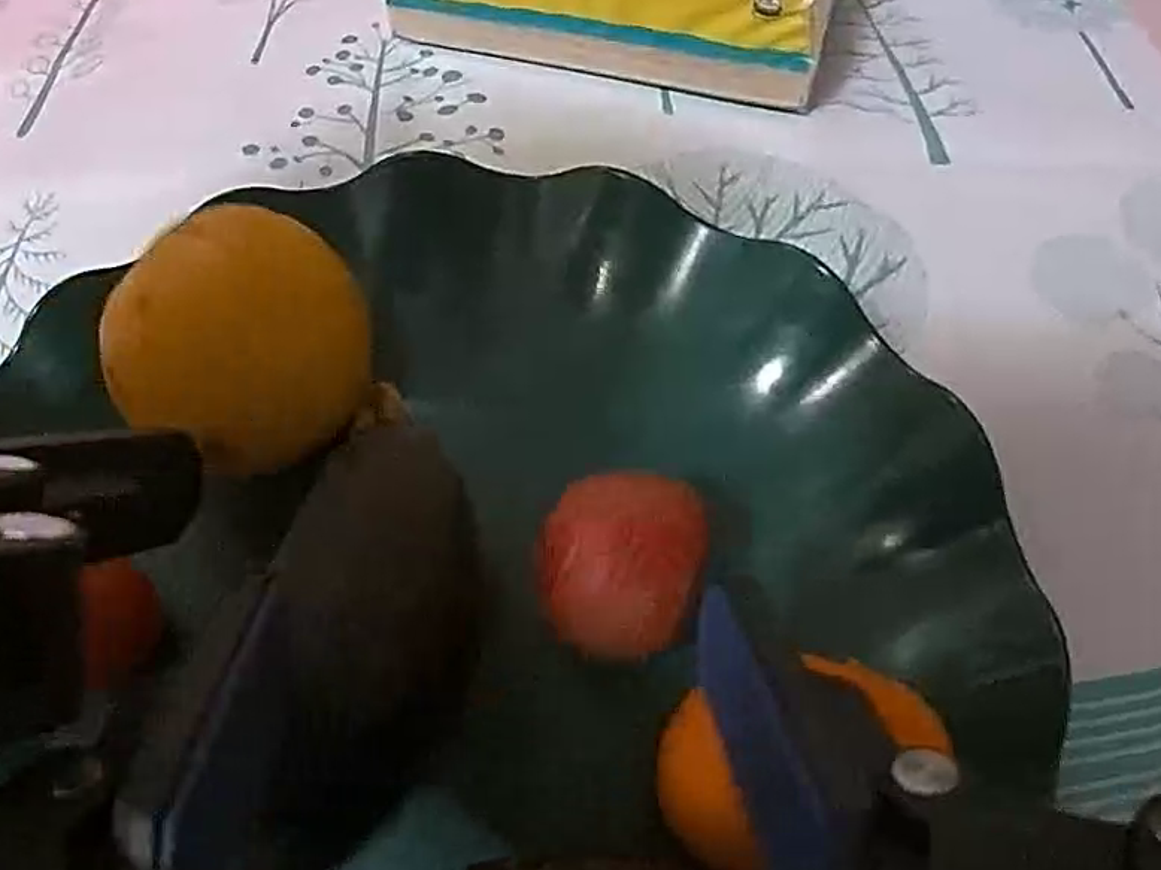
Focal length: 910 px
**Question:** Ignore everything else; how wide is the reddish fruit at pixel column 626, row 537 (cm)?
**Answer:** ~2.8cm

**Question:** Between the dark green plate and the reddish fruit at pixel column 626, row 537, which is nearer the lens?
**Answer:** the reddish fruit

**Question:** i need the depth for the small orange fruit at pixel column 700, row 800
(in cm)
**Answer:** ~11.4cm

